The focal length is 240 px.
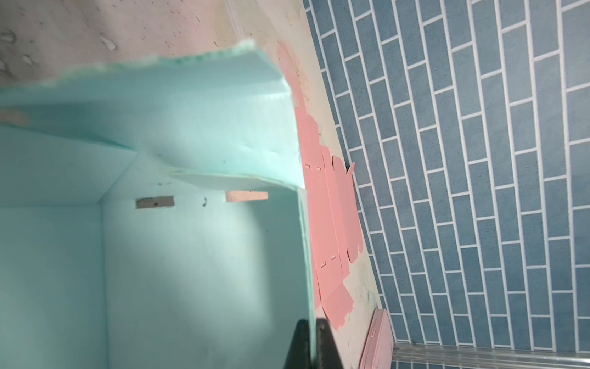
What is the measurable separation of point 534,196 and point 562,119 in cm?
14.4

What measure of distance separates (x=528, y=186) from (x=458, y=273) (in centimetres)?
24.2

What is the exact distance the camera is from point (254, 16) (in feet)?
1.09

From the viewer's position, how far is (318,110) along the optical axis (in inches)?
19.13

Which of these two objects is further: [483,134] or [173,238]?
[483,134]

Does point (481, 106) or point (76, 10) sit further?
point (481, 106)

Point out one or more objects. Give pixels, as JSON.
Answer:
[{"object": "box", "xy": [184, 266]}]

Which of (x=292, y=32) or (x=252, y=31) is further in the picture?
(x=292, y=32)

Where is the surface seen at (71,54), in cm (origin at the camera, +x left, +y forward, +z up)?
(12.2, 14.3, 6.6)

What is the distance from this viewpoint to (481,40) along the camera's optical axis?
0.45 metres

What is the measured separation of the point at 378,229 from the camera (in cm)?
62.7

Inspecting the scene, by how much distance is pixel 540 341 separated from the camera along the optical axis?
53.7cm

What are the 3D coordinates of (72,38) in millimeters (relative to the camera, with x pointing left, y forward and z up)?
(123, 145, 76)

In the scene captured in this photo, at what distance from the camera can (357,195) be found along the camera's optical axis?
626 mm

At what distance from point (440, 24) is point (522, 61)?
162mm

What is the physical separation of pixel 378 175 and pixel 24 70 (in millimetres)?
576

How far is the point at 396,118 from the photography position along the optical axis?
0.54 metres

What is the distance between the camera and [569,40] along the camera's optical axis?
1.300 ft
